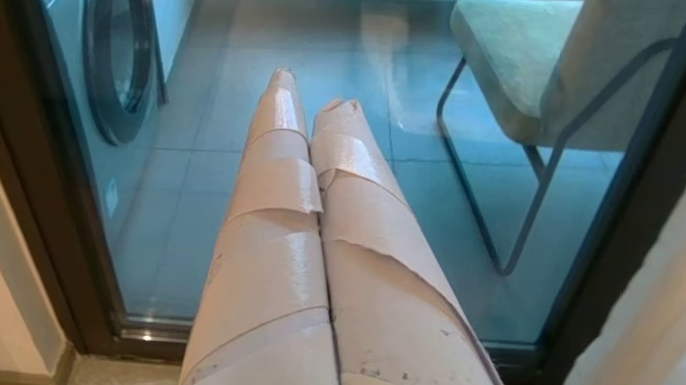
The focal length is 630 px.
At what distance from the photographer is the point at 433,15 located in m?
0.779

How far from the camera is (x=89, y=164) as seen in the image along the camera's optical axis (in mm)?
972

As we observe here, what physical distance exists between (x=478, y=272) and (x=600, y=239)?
19.9 centimetres

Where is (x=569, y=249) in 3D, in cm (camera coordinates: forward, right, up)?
(105.5, 35.5, -9.1)

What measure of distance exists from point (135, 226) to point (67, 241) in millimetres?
121

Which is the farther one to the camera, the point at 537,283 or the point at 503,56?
the point at 537,283

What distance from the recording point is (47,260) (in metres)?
1.056

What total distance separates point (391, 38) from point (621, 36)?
0.267m

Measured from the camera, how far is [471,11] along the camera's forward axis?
77.2 centimetres

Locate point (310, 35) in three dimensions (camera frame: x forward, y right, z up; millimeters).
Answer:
(805, -43, 203)

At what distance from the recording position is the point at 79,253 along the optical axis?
106.0cm

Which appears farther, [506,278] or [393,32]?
[506,278]

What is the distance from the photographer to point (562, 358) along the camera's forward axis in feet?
3.984

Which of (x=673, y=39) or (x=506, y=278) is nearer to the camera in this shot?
(x=673, y=39)

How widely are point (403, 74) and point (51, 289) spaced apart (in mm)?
761

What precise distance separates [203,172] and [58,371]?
562mm

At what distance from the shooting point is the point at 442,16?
778 mm

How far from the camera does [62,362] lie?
3.976 feet

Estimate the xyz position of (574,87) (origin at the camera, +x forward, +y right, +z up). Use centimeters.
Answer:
(83.8, 29.0, 13.3)

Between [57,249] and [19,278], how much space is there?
8.2 centimetres

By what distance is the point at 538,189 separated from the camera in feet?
3.184
